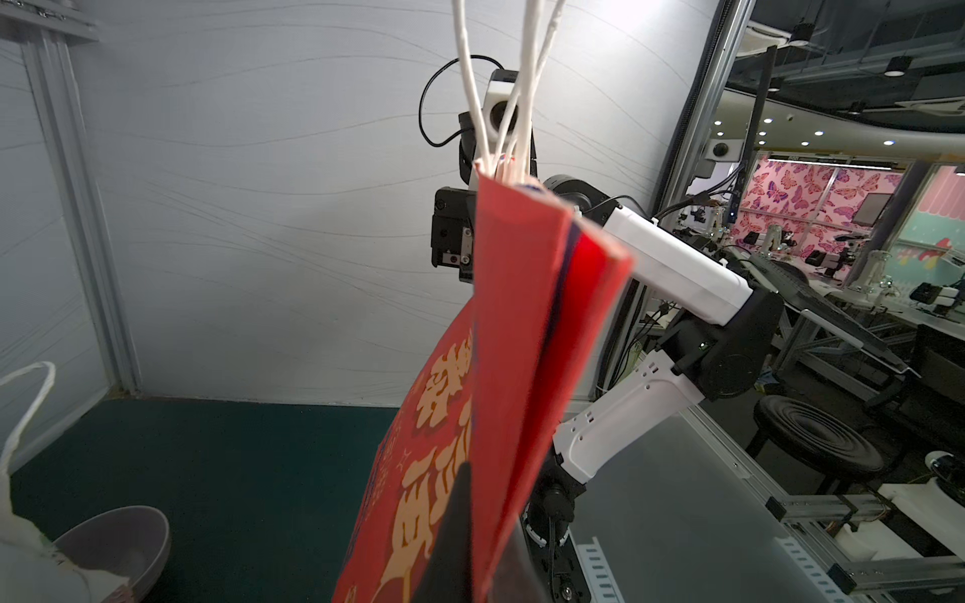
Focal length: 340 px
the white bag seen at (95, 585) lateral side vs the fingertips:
Left.
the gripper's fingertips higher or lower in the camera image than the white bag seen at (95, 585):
Higher.
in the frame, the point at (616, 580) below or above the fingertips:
Below.
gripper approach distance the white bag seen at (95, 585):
0.03 meters.
